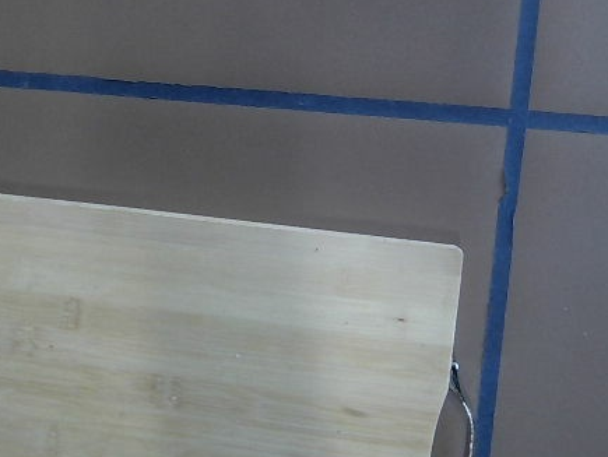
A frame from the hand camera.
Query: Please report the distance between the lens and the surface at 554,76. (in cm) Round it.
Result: 36 centimetres
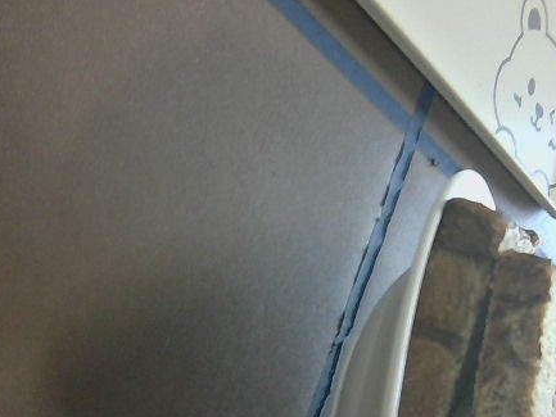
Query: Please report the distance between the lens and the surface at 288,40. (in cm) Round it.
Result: 22 centimetres
